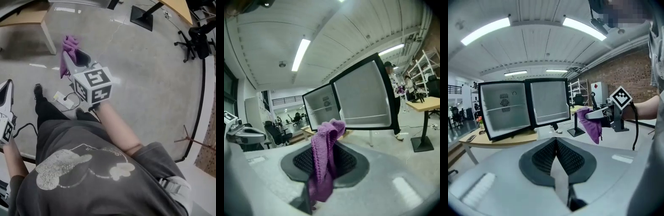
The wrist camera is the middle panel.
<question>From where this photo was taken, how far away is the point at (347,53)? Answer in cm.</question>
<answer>197.8 cm</answer>
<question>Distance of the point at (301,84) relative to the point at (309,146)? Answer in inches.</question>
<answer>140.1 in</answer>
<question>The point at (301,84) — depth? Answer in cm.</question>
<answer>299.4 cm</answer>
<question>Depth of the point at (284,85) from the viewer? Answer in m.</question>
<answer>2.425 m</answer>
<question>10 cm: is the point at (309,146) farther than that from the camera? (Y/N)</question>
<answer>N</answer>
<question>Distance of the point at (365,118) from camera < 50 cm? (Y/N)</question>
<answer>Y</answer>
